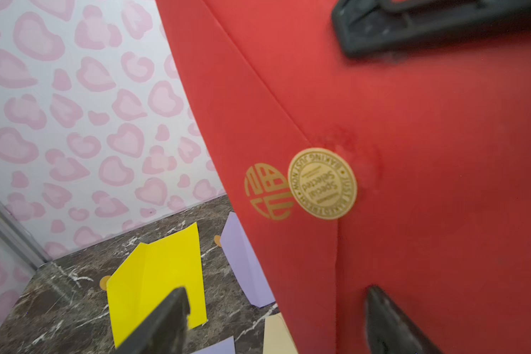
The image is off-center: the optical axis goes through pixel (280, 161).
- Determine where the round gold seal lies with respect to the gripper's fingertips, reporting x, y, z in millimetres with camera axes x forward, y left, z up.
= (-14, -14, 51)
